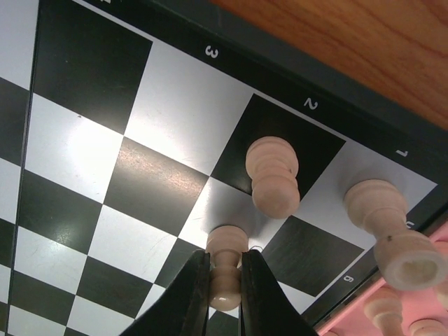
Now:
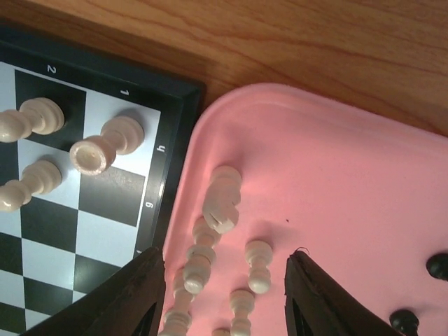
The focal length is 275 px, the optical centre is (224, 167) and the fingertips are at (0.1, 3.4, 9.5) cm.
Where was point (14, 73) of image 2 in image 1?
[250, 99]
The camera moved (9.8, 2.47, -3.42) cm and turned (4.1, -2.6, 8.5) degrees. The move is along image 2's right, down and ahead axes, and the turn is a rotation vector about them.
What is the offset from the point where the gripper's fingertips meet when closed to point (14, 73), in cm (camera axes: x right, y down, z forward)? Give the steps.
Same point in image 1: (250, 99)
Lens distortion: small
Corrected for the turn = (250, 99) rotated by (-4.1, 2.6, -8.5) degrees = (253, 115)
Parallax in x = 253 − 14 = 239 px
Pixels from centre = 253 − 224 = 29 px
Depth = (focal length × move right − pixels from centre × move ahead) ÷ parallax = (275 × 9.8 − 29 × (-3.42)) ÷ 239 = (2695 − (-99.18)) ÷ 239 = 2794.18 ÷ 239 = 11.7 cm
Right of the camera ≈ -9.1 cm
Down from the camera ≈ -4.0 cm
From the fingertips = (right, down, depth) − fingertips = (-9.1, -4.0, 11.7) − (0.1, 3.4, 9.5) = (-9.2, -7.4, 2.2) cm
If I closed now, would that point be between the fingertips? no
